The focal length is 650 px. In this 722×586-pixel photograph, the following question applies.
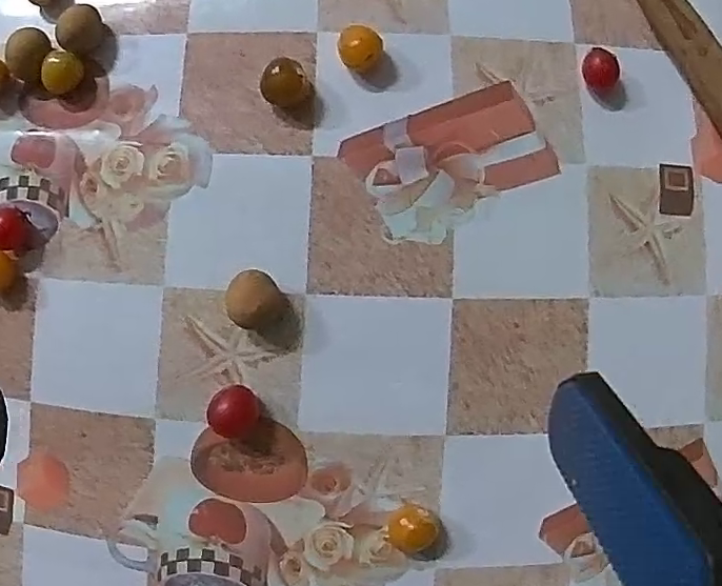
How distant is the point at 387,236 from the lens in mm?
294

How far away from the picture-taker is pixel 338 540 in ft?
0.928

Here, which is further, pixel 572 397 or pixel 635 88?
pixel 635 88

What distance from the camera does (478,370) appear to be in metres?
0.291

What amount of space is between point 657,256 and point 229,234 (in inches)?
8.11

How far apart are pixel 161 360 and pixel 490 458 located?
15.8 centimetres

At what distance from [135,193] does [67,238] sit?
0.041 m

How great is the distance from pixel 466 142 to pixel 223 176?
0.115 m

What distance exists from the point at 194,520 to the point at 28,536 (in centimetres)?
8.8

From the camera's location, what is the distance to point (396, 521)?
10.70 inches

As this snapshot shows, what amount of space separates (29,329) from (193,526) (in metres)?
0.124

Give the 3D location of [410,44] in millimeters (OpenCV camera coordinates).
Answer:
(26, -119, 298)

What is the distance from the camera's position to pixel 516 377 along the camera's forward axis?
0.955 ft

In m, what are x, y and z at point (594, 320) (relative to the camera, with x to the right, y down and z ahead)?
(0.110, 0.015, 0.292)

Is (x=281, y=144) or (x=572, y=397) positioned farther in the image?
(x=281, y=144)

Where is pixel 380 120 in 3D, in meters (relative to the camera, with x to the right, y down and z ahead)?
(0.010, -0.080, 0.296)

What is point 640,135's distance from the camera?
29.8 centimetres

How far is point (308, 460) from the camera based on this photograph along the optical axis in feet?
0.942

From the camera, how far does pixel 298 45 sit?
298 millimetres

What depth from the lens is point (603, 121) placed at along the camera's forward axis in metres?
0.298
